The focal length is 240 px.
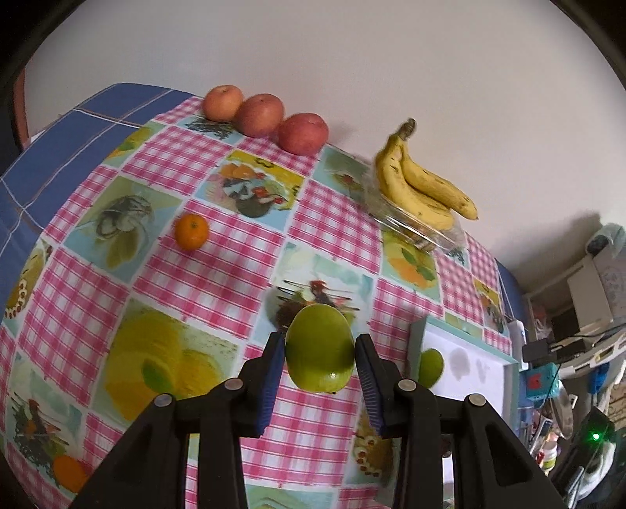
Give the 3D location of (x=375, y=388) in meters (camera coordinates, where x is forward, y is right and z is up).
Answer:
(0.074, 0.020, -0.039)

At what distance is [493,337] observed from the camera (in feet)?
1.14

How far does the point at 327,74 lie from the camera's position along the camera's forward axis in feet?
0.98

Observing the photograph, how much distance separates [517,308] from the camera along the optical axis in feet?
1.56

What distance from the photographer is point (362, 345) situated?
100 mm

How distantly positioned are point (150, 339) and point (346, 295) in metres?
0.21

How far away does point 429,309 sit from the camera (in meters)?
0.30

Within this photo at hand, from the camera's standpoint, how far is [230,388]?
0.07m

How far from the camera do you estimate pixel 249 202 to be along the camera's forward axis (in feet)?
0.87

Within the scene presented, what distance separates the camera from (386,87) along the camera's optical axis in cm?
29.6

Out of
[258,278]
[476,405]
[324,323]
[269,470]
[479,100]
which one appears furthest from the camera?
[479,100]

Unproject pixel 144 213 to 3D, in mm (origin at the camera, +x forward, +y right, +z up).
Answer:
(206, -187, 67)

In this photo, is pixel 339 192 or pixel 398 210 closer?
pixel 398 210

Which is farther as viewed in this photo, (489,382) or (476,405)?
(489,382)

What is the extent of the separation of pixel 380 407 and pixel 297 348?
5.4cm

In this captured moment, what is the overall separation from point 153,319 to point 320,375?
0.522 feet

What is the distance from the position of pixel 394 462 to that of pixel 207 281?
0.27 metres

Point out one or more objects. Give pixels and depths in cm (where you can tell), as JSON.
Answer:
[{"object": "green fruit", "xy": [318, 348], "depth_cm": 10.9}, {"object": "clear plastic box", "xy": [418, 231]}, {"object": "checked cloth", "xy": [168, 168], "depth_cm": 23.8}, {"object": "tray", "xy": [469, 352], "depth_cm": 30.7}, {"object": "wall", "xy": [352, 58]}, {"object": "mandarin", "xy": [191, 231], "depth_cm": 19.7}]
